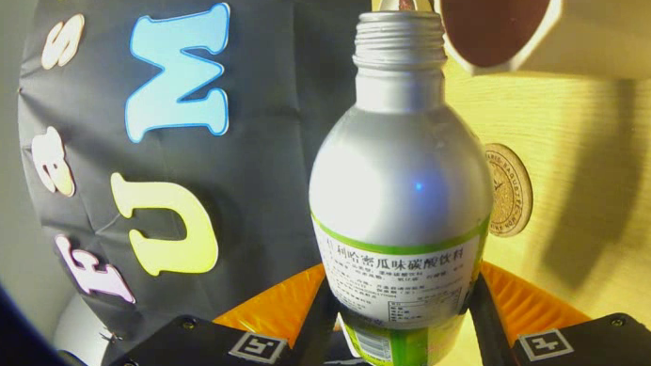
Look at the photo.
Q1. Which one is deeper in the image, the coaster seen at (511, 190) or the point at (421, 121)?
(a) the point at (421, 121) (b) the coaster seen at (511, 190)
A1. b

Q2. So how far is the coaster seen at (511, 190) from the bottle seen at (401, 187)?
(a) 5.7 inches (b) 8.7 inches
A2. b

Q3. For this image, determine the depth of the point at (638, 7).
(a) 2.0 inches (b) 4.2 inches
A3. a

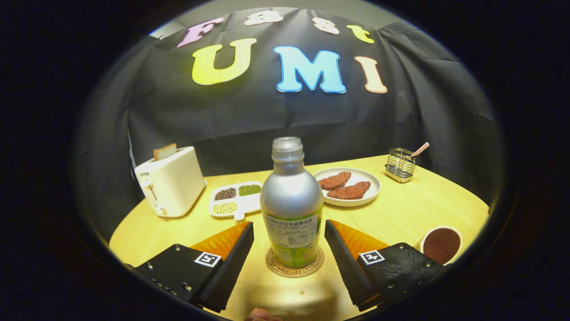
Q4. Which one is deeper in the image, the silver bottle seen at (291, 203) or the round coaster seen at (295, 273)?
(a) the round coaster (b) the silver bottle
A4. a

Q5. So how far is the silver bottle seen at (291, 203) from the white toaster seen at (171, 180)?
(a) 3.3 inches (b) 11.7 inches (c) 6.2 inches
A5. b

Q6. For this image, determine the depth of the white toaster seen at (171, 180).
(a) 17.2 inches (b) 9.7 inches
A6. b

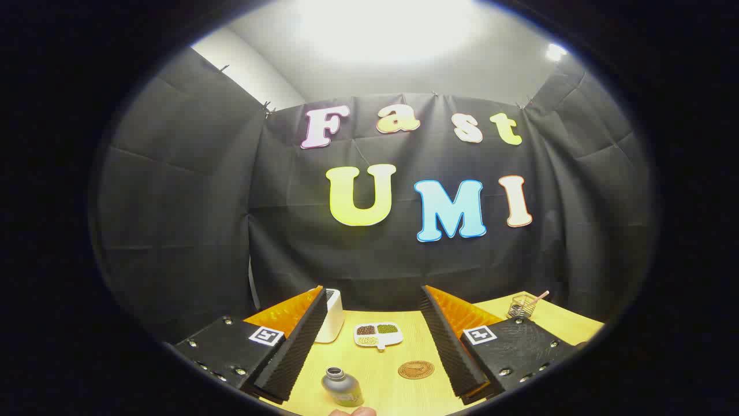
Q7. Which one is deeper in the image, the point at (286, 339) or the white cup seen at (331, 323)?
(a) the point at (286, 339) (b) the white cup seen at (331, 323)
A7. b

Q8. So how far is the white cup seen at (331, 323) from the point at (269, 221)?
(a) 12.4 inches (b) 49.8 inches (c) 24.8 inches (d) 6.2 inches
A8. c

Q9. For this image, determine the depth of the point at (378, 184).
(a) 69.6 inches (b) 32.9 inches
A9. b

